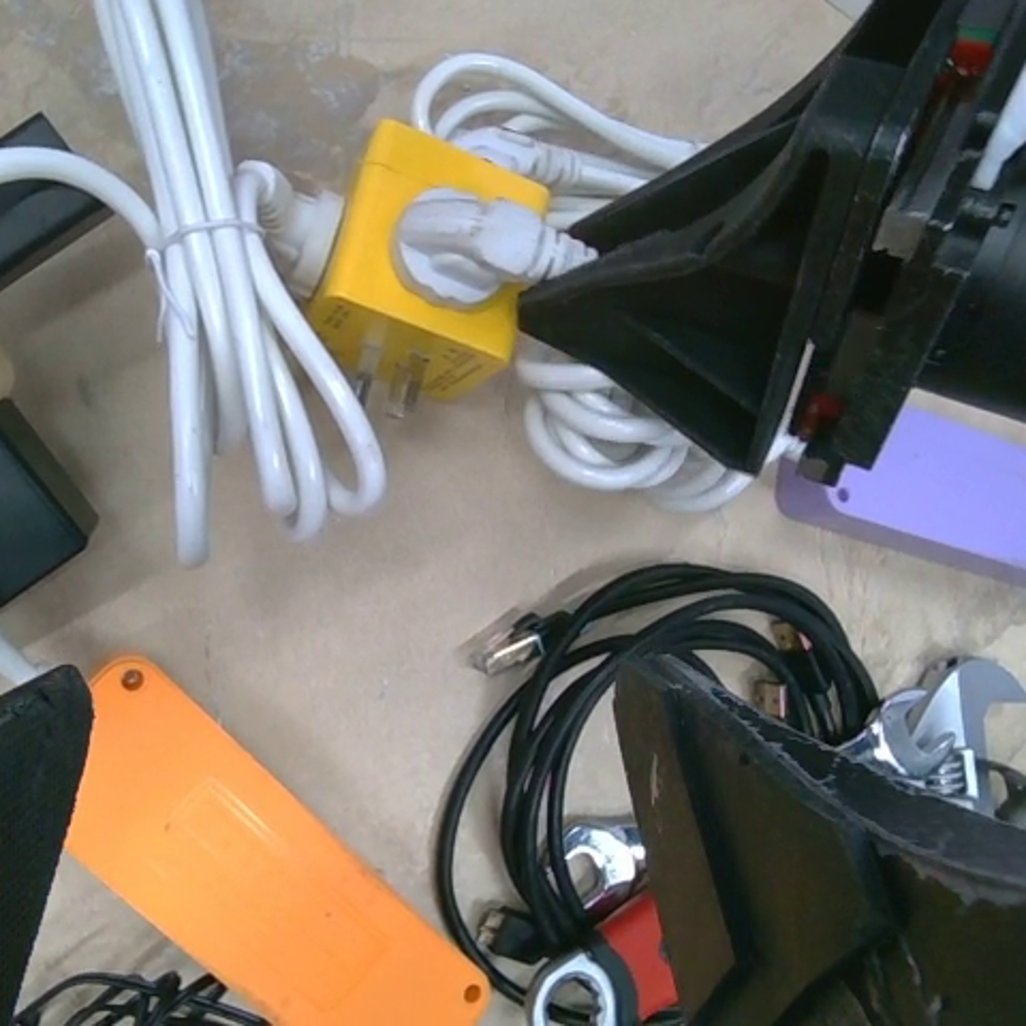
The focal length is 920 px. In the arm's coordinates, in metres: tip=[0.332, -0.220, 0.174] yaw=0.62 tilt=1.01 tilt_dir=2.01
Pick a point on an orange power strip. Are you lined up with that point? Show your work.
Orange power strip: at (197, 834)
Where the gripper would land, going straight down: (246, 661)
Gap right in the image: about -0.016 m
Gap up in the image: about -0.047 m
Image right, in the arm's axes = (cos(yaw), sin(yaw)) = (cos(0.62), sin(0.62)) = (0.814, 0.581)
Image up, in the arm's axes = (-sin(yaw), cos(yaw)) = (-0.581, 0.814)
Move = gap right * image right + gap up * image up = -0.016 * (0.814, 0.581) + (-0.047) * (-0.581, 0.814) = (0.014, -0.048) m
Target = tip + move = (0.332, -0.220) + (0.014, -0.048) = (0.346, -0.268) m
Distance to move = sqrt(0.014^2 + (-0.048)^2) = 0.050 m
Lined up (within 0.02 m)? 0.050 >= 0.02, so no
